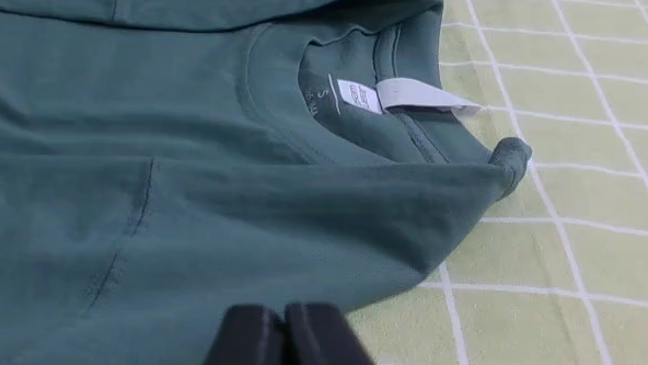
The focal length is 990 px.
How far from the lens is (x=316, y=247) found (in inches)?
14.49

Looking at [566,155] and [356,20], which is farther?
[356,20]

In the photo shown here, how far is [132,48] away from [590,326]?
0.761 ft

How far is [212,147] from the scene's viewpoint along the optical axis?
406 mm

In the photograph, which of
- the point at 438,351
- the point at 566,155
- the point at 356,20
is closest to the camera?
the point at 438,351

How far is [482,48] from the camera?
1.661ft

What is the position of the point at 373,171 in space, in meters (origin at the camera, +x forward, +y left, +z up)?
(0.389, -0.019, 0.004)

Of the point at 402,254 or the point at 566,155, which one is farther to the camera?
the point at 566,155

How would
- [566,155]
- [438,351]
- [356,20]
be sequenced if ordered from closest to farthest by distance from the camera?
[438,351]
[566,155]
[356,20]

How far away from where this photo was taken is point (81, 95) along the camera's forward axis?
0.419 m

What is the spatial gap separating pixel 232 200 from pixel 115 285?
63 mm

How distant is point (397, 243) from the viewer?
0.372 m

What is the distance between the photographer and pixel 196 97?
43.1 centimetres

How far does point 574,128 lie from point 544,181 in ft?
0.156

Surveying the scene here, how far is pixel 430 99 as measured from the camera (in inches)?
17.88

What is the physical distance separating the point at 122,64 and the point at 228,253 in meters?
0.131

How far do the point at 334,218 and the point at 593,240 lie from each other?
0.104 metres

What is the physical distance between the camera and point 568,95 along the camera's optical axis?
1.587ft

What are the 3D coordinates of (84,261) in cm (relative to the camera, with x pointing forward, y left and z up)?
(34.2, 8.3, -2.7)

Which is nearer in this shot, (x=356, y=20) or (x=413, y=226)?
(x=413, y=226)

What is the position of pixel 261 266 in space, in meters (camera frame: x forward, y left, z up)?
(0.353, 0.022, -0.030)

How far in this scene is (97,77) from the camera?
1.414ft
